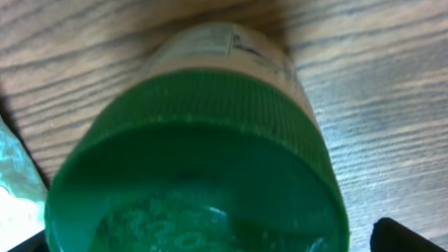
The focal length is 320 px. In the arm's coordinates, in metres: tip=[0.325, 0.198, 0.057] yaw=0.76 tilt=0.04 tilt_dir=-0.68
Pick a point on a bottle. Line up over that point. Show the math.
Bottle: pixel (196, 205)
Going straight down, the gripper lands at: (238, 128)
Gap right in the picture ≈ -0.008 m
Gap up in the picture ≈ 0.030 m (measured in the arm's xy plane; from this camera angle, the point appears below the landing spot)
Picture right, in the arm's axes = (cos(yaw), sin(yaw)) = (cos(0.76), sin(0.76)) = (0.725, 0.689)
Picture up, in the arm's axes = (-sin(yaw), cos(yaw)) = (-0.689, 0.725)
Move = gap right × picture right + gap up × picture up = -0.008 × (0.725, 0.689) + 0.030 × (-0.689, 0.725) = (-0.026, 0.016) m
Goal = tip + move = (0.325, 0.198) + (-0.026, 0.016) = (0.299, 0.214) m
Distance to move = √((-0.026)² + 0.016²) = 0.031 m
Lined up to begin with (within 0.02 m)? 0.031 ≥ 0.02, so no
